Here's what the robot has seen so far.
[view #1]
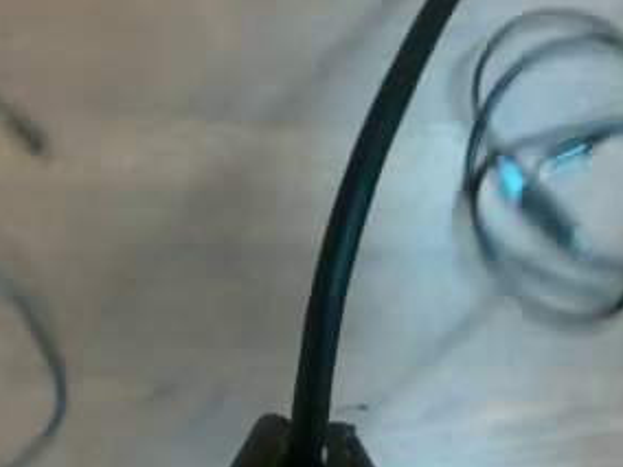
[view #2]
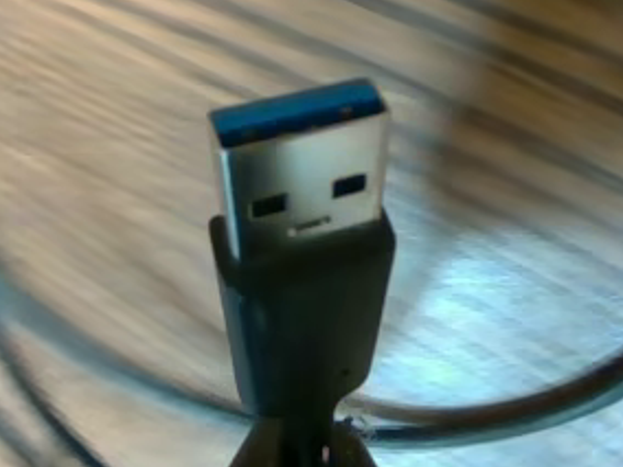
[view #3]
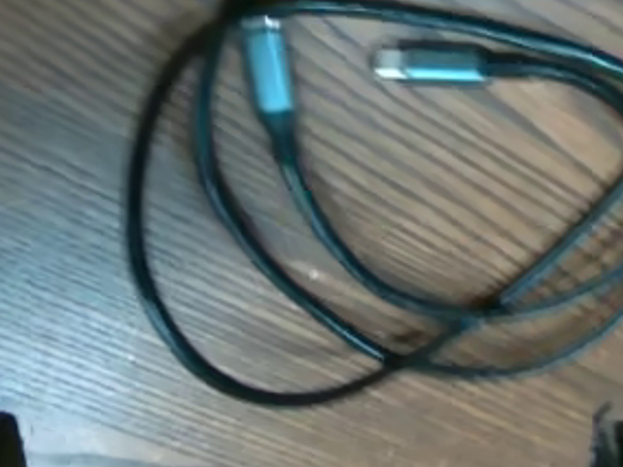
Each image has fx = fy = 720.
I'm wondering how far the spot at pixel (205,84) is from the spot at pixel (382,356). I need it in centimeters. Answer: 10.4 cm
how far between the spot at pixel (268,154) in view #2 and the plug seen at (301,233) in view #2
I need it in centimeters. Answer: 1.2 cm
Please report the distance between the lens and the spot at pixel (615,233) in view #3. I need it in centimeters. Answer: 22.8 cm
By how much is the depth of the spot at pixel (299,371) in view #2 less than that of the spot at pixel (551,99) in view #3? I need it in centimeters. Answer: 11.7 cm
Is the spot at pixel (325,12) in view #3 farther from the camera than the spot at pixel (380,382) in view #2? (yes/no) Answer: yes
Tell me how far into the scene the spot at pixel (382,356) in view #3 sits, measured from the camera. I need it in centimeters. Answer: 23.0 cm
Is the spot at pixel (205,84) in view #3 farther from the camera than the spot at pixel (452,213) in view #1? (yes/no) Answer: no
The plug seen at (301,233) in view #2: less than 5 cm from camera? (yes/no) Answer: no
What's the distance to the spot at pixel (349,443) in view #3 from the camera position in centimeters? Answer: 25.1 cm
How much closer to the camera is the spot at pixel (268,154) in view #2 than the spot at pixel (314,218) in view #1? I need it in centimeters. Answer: 36.7 cm
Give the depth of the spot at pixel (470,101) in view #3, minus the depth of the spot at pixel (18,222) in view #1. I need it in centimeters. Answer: -24.0 cm
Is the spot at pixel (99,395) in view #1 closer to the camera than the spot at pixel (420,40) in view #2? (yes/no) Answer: no
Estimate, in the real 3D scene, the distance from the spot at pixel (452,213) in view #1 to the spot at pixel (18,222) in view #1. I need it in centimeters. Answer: 26.6 cm
